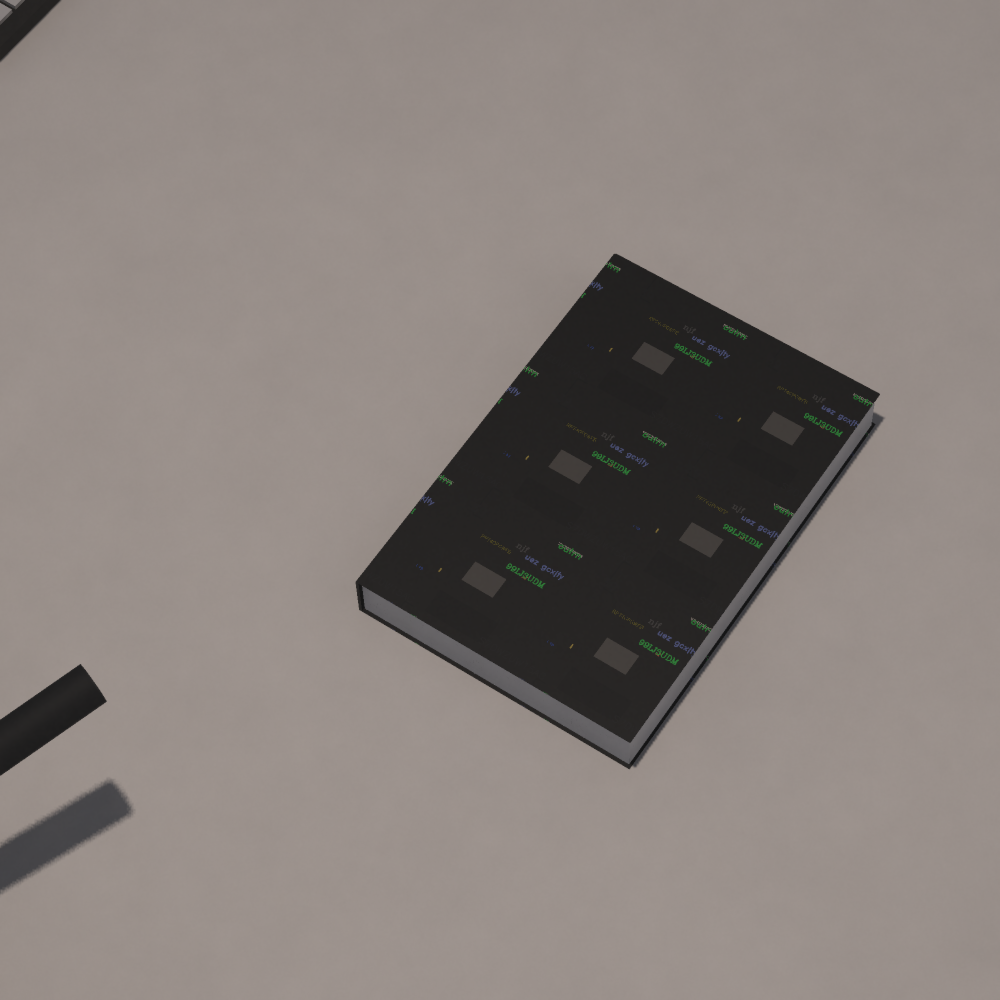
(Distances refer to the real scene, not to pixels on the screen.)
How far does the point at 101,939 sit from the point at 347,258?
1.408ft

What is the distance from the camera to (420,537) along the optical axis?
1.615 meters

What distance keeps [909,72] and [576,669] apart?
1.498ft

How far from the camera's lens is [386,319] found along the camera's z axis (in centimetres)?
172.4

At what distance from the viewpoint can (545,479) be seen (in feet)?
5.352

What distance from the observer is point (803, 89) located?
1.800 m

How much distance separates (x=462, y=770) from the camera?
1.581 metres

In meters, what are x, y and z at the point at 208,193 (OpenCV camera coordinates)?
(-0.168, -0.177, 1.771)

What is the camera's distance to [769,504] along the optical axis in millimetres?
1620

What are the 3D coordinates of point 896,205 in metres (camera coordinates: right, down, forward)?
(0.227, -0.169, 1.756)

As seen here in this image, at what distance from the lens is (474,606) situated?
1.593 m

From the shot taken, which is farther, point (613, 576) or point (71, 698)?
point (613, 576)

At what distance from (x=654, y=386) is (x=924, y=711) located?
0.229 m

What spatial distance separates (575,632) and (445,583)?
7.4 centimetres

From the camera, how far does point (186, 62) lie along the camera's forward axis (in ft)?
5.973

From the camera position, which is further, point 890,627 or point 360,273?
point 360,273

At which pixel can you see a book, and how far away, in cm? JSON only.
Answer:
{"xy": [618, 508], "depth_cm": 162.1}

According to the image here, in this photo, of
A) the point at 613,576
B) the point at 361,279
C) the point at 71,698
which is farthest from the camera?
the point at 361,279
